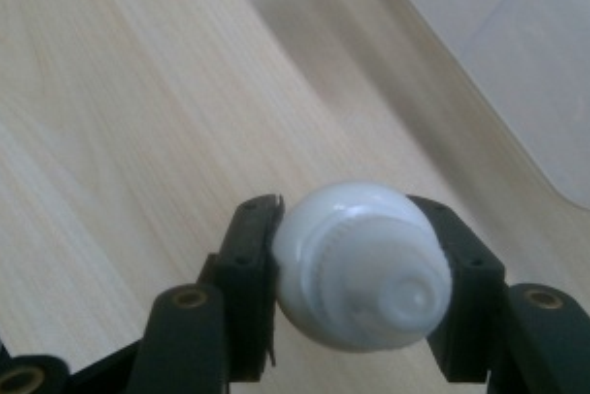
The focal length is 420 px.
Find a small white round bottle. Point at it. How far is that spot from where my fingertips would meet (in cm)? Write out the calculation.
Where the fingertips would meet: at (333, 224), depth ≈ 11.2 cm
Small white round bottle: at (360, 262), depth ≈ 6.7 cm
Ahead = object depth - fingertip depth = 6.7 - 11.2 = -4.5 cm
Right of the fingertips ≈ 0.1 cm
Down from the fingertips ≈ 0.3 cm
Straight-line distance = sqrt(ahead^2 + right^2 + down^2) = sqrt((-4.5)^2 + 0.1^2 + 0.3^2) = 4.5 cm
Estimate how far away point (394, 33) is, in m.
0.18
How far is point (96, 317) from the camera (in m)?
0.17
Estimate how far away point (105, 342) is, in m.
0.17
